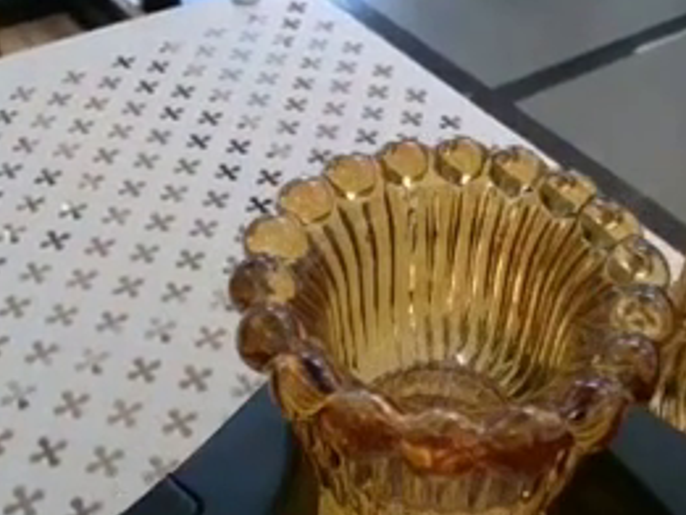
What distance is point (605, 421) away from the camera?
0.269 ft

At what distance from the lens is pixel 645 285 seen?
0.291ft

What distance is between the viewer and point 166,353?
182 mm

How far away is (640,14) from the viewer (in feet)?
7.626

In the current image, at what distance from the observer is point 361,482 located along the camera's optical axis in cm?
8.3

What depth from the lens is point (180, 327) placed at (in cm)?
18.8

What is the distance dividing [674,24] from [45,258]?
2.393m

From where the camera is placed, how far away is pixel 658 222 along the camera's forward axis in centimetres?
171.0

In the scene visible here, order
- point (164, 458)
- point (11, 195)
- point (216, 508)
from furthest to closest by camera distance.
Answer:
point (11, 195) → point (164, 458) → point (216, 508)

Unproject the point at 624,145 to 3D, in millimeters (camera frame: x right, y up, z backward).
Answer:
(628, 249, -1896)

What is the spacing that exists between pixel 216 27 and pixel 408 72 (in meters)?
0.066

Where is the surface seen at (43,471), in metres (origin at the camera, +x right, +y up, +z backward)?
(-0.056, -0.040, -0.161)

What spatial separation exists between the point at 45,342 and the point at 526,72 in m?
2.043

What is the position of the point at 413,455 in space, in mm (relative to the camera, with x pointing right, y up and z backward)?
(6, -18, -76)

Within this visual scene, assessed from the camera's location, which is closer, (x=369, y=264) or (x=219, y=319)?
(x=369, y=264)

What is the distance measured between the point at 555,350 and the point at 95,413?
10.3 cm

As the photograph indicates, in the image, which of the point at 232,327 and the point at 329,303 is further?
the point at 232,327

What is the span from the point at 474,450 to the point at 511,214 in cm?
3.6

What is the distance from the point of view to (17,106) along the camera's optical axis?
247 mm

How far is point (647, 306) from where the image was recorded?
0.288 ft

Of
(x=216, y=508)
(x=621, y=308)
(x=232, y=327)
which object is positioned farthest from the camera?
(x=232, y=327)
